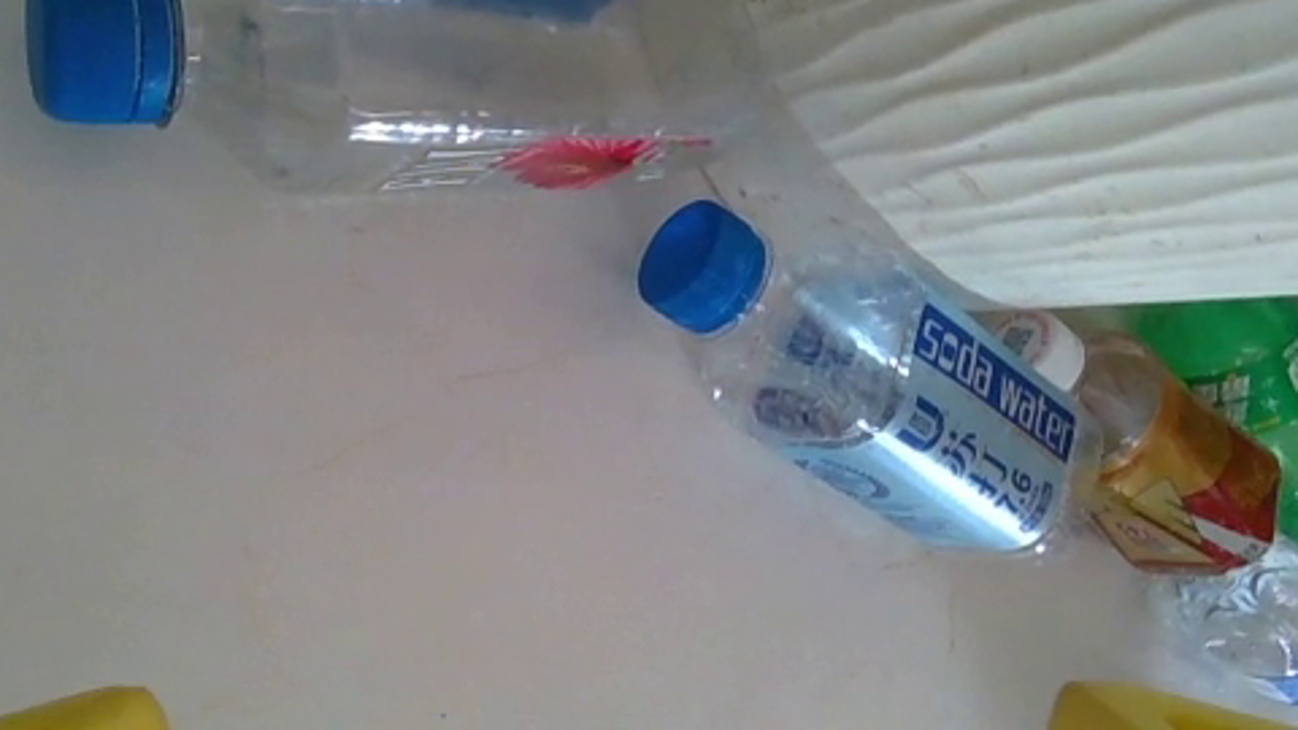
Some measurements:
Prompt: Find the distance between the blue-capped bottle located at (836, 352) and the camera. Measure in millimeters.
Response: 278mm

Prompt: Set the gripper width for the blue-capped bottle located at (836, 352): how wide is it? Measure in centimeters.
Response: 6.3cm

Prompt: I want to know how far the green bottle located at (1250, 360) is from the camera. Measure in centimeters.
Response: 40.6cm

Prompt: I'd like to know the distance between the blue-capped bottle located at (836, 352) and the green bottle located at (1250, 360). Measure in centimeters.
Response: 22.9cm

